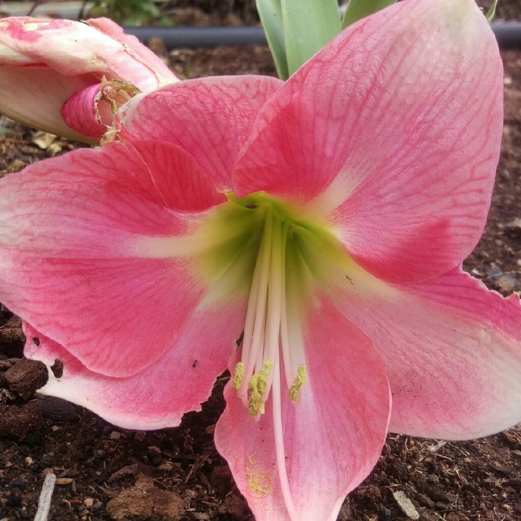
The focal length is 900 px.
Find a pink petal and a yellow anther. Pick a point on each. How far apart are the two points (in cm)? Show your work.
Pink petal: pixel (155, 379), depth ≈ 25.3 cm
Yellow anther: pixel (259, 389), depth ≈ 24.2 cm
Difference in the image plane ≈ 2.9 cm
Depth difference = 25.3 - 24.2 = 1.1 cm
Straight-line distance = sqrt(difference in the image plane^2 + depth difference^2) = sqrt(2.9^2 + 1.1^2) = 3.1 cm
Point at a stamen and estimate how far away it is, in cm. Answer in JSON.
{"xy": [258, 300], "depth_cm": 26.2}
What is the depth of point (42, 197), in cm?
23.7
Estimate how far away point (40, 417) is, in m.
0.269
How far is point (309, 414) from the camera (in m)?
0.254
